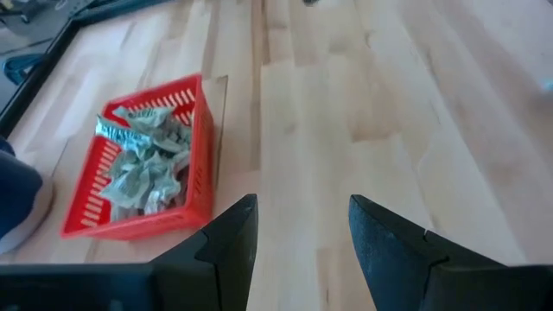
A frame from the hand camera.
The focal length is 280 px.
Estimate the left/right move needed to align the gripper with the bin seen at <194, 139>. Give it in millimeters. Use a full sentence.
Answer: In the left-right direction, the bin seen at <194, 139> is displaced from the claw by 80 mm left.
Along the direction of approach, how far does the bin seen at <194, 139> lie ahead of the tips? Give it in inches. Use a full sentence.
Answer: Along the tool axis, the bin seen at <194, 139> sits beyond the tool tip by 4.9 in.
